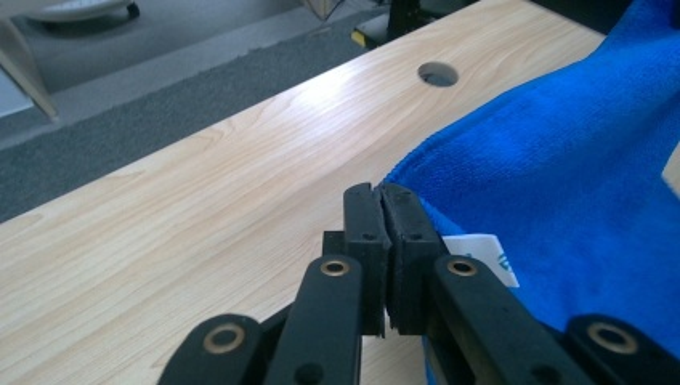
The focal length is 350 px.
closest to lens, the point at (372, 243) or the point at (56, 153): the point at (372, 243)
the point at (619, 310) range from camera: 234 millimeters
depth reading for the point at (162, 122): 1169 millimeters
